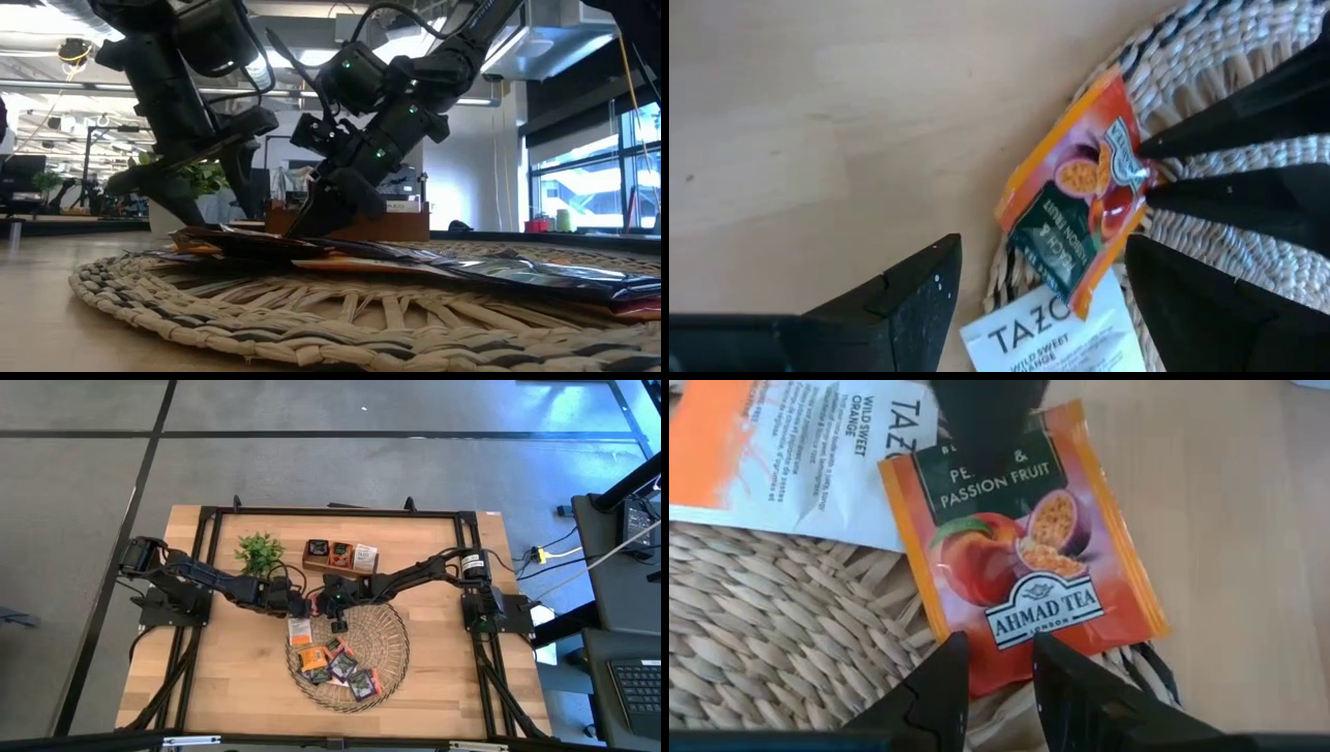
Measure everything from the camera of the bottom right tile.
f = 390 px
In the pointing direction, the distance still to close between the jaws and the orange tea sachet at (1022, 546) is 0.015 metres.
